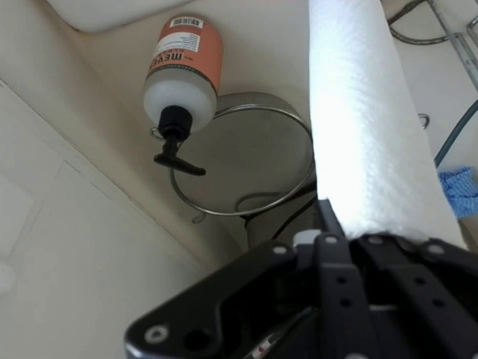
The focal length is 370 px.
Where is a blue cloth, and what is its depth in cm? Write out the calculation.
Pixel: (466, 191)
Edges: (454, 169), (475, 213)
Apparent size = √((475 − 454)² + (213 − 169)²) = 49 px
Physical size ≈ 7.3 cm
Distance from the camera = focal length × physical size / apparent size = 370 × 7.3 / 49 = 55.1 cm
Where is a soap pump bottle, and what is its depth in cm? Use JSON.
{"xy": [199, 60], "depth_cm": 31.9}
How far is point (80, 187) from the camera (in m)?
0.401
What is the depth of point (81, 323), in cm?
37.1
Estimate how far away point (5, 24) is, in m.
0.318
